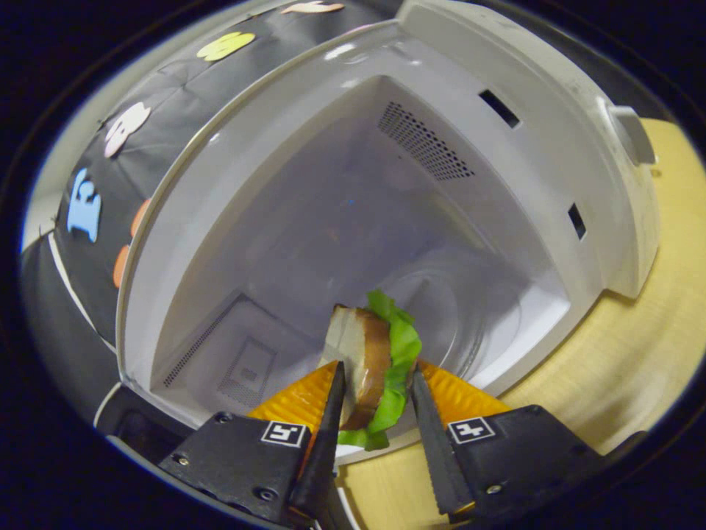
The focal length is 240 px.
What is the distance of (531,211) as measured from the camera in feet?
0.279

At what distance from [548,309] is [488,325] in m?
0.051

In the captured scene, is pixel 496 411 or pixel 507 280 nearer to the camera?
pixel 496 411

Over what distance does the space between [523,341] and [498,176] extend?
0.119 meters

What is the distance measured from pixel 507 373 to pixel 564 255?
9.4 centimetres

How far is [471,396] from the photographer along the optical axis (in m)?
0.081

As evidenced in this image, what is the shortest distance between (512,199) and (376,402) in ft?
0.427

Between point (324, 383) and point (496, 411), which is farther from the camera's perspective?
point (324, 383)

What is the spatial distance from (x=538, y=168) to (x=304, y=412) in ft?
0.529

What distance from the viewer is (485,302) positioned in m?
0.168

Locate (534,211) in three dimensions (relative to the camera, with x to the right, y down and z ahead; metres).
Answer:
(0.085, -0.030, 0.085)

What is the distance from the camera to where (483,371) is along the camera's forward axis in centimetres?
13.2

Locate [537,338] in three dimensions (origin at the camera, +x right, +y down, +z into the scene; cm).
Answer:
(11.9, 5.4, 11.0)

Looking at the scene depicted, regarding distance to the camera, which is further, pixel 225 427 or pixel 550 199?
pixel 550 199

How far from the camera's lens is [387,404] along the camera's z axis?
0.099 m

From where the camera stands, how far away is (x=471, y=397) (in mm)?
80

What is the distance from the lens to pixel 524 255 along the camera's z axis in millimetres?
120

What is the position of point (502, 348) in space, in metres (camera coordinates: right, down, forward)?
(0.103, 0.066, 0.130)

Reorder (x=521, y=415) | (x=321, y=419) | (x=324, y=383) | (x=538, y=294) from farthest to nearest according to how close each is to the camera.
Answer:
(x=538, y=294) > (x=324, y=383) > (x=321, y=419) > (x=521, y=415)

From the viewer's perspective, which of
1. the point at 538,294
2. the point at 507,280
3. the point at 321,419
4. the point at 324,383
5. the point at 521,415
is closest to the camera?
the point at 521,415

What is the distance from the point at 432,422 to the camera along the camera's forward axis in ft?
0.226

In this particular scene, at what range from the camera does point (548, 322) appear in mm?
109
